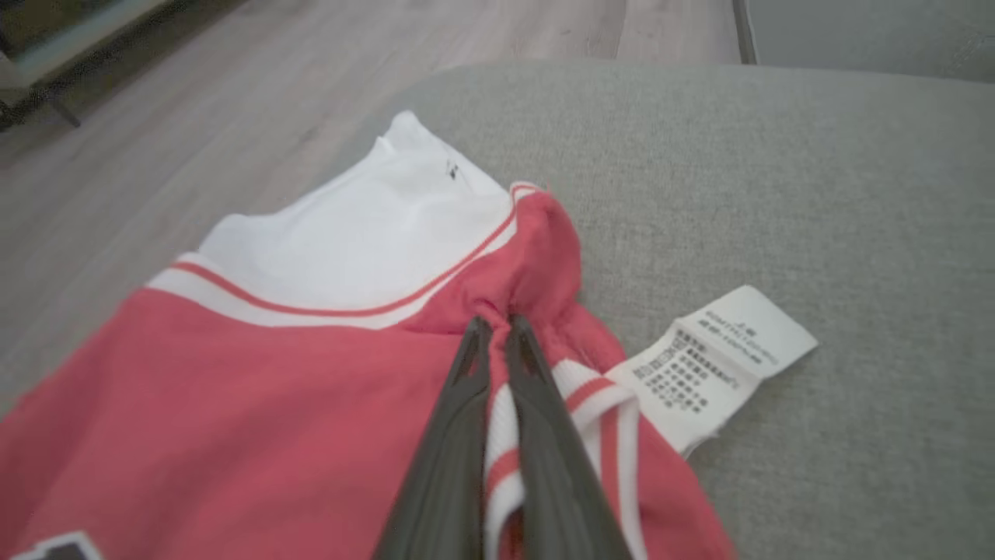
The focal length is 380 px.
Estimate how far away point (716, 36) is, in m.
1.019
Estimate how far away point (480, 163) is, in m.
0.201
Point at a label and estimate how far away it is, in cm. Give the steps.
Location: (723, 354)
Opposite edges: (677, 318), (748, 399)
Apparent size = √((748 - 677)² + (399 - 318)²) = 108 px
True size ≈ 3.1 cm
Distance = focal length · true size / apparent size = 380 · 3.1 / 108 = 10.9 cm
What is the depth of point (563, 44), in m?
1.080
